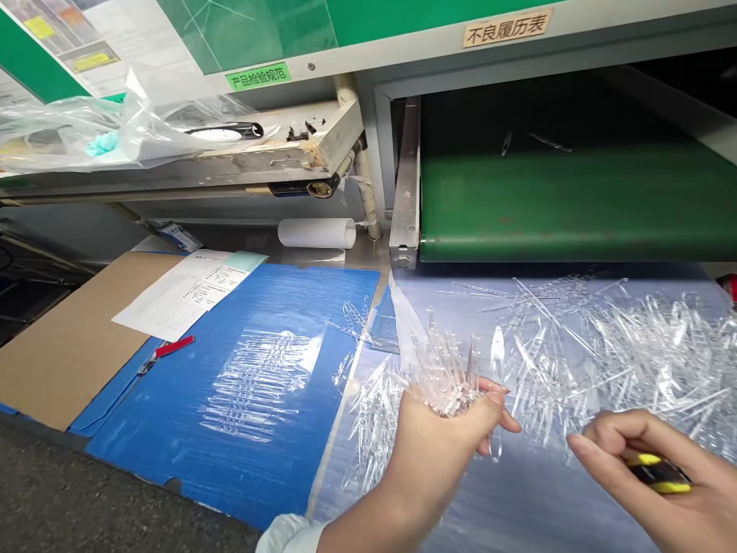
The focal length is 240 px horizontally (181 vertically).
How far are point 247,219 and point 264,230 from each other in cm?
5.9

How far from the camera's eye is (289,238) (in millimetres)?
544

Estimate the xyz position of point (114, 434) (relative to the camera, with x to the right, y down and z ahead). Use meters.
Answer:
(-0.408, 0.334, 0.353)

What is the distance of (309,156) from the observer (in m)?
0.241

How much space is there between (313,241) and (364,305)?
22.3cm

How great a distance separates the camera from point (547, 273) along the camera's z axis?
45.7 centimetres

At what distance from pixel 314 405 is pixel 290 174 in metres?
0.414

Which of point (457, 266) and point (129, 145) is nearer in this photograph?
point (129, 145)

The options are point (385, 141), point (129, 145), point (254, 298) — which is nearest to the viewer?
point (129, 145)

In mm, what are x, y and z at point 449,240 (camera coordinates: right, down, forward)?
(115, -69, 359)

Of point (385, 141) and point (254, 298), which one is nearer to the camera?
point (385, 141)

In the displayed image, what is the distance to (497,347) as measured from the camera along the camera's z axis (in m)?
0.208

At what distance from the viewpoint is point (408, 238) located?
36.2cm

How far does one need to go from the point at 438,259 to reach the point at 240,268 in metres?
0.465

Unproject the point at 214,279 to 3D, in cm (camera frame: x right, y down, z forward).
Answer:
(-37.2, 1.0, 55.7)

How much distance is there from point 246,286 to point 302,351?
251 mm

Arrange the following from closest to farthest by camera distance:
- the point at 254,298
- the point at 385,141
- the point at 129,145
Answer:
the point at 129,145
the point at 385,141
the point at 254,298

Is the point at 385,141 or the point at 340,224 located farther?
the point at 340,224

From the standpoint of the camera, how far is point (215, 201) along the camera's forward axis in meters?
0.648

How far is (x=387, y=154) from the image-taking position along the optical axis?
1.433ft

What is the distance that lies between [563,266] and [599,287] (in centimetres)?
6.7

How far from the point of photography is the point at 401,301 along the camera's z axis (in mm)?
445

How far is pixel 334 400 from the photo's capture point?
0.352 m
